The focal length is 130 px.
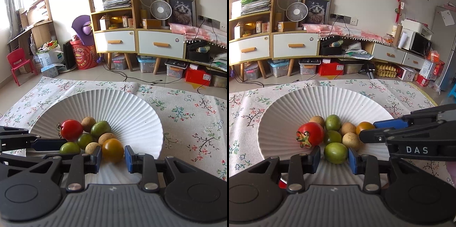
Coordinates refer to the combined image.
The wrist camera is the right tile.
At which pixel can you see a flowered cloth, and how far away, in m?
(229, 122), 0.182 m

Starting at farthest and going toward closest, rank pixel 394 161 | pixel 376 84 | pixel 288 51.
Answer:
1. pixel 288 51
2. pixel 376 84
3. pixel 394 161

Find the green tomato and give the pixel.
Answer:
(335, 152)

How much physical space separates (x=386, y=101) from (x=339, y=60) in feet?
3.008

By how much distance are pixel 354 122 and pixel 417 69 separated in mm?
1819

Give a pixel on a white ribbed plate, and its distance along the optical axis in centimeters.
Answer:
[320, 99], 24.2 centimeters

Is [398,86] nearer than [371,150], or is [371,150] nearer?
[371,150]

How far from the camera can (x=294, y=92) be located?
22.4cm

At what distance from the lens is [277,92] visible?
11.07 inches

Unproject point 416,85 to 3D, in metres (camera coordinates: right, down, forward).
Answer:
(1.018, -0.400, 1.560)

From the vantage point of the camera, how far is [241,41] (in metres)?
0.640

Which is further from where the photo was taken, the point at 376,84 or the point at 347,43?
the point at 347,43

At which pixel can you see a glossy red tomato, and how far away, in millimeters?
(313, 133), 159 millimeters

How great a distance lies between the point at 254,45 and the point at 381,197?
1.116 m

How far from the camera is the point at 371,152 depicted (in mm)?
177

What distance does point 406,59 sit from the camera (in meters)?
1.365

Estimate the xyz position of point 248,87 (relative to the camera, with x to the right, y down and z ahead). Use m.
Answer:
(-0.751, -0.219, 0.831)

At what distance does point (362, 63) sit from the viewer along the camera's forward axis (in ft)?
4.117

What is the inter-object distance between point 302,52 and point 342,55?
349mm

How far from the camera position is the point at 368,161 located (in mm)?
91

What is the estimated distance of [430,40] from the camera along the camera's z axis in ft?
4.092
